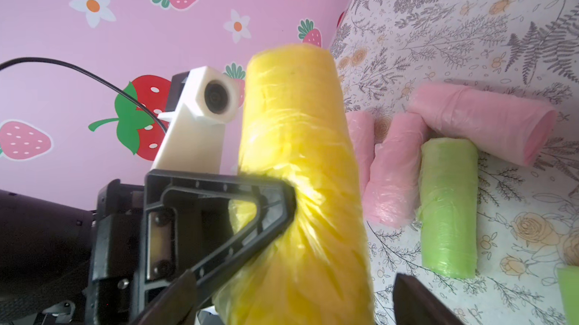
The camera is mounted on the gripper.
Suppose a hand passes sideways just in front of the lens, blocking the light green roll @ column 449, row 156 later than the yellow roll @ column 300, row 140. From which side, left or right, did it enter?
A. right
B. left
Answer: B
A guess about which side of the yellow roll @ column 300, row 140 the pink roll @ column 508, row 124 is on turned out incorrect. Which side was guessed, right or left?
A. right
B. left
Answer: B
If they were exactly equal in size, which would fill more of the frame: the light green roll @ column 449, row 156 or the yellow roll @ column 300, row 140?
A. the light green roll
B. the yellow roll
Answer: B
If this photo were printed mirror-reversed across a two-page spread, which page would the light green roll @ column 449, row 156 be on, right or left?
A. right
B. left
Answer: B
